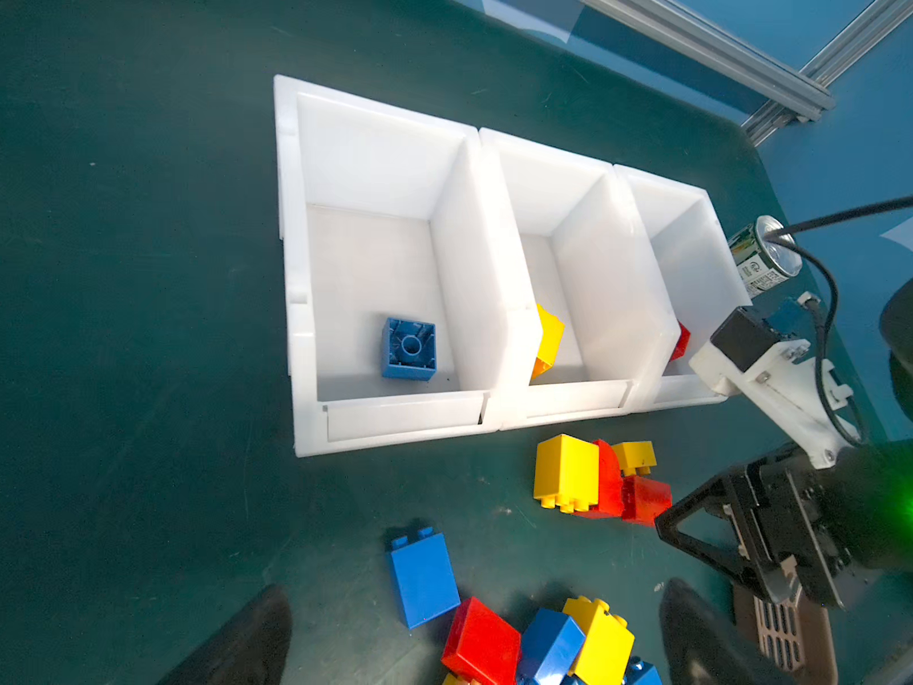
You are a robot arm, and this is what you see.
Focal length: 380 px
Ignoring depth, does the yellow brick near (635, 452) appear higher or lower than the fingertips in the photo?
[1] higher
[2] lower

1

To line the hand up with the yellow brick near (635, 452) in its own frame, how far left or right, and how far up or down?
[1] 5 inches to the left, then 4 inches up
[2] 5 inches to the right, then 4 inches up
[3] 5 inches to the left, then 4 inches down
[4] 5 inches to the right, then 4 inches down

4

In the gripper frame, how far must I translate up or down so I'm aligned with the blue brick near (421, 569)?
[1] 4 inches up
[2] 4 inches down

2

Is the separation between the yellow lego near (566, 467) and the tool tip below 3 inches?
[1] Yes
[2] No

2

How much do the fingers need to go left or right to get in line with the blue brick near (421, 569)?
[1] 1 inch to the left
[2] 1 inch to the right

1

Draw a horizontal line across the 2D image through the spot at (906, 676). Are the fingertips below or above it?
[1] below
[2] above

2

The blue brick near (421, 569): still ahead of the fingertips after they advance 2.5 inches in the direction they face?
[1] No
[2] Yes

2

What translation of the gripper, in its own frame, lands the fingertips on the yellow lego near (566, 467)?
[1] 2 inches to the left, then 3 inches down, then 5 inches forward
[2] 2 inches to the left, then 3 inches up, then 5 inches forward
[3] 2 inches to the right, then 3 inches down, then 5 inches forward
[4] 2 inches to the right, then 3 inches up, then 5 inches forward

3

